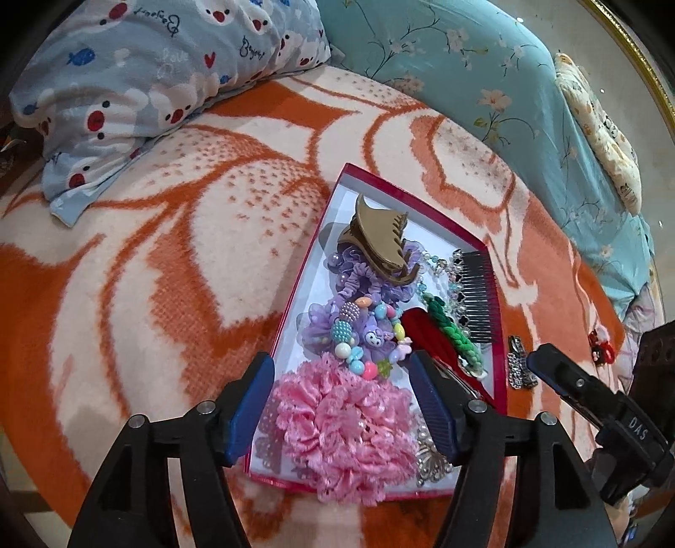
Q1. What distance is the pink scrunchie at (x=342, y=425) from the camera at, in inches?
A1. 4.7 in

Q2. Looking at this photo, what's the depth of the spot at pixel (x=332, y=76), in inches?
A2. 14.8 in

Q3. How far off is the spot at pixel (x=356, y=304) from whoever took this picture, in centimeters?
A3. 17.3 cm

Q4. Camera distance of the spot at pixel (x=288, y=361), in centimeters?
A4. 16.0 cm

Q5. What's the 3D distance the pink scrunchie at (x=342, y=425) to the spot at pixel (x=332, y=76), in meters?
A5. 0.540 m

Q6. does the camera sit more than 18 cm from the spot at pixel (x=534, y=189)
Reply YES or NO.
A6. YES

